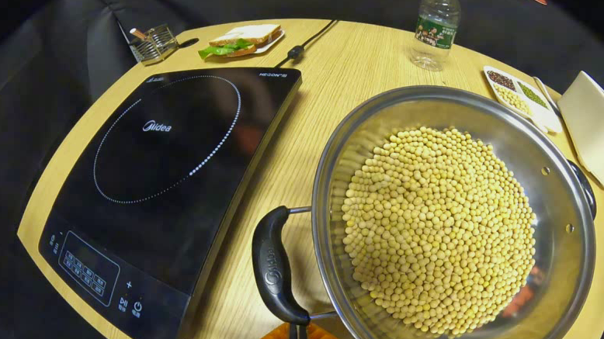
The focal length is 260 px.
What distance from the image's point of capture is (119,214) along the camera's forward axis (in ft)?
0.60

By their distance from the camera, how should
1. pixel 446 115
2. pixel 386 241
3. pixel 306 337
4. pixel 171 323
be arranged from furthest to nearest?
pixel 446 115, pixel 386 241, pixel 171 323, pixel 306 337

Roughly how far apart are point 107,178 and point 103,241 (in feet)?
0.27

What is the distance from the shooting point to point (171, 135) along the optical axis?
0.23 m

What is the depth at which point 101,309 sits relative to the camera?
0.14 metres

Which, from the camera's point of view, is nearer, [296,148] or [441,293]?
[441,293]

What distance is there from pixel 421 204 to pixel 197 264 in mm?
196

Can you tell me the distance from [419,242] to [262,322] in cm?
15.5

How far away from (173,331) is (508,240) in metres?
0.31

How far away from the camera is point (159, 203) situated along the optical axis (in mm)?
188

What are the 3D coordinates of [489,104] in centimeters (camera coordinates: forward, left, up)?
(20.6, -19.9, 9.4)

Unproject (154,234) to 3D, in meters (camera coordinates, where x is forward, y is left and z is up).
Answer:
(0.172, 0.121, -0.055)

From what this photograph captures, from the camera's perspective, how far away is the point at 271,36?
417mm

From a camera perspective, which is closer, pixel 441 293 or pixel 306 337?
pixel 306 337

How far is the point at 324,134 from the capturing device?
11.07 inches

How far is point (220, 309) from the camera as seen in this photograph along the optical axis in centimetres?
17.6

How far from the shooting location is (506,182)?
8.12 inches

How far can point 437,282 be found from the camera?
162mm

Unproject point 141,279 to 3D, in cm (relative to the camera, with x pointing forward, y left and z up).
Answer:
(15.1, 13.0, -9.3)

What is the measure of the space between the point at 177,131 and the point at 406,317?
0.29m

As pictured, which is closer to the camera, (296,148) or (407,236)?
(407,236)

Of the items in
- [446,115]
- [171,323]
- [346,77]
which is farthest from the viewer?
[346,77]

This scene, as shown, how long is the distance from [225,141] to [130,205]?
11.2cm
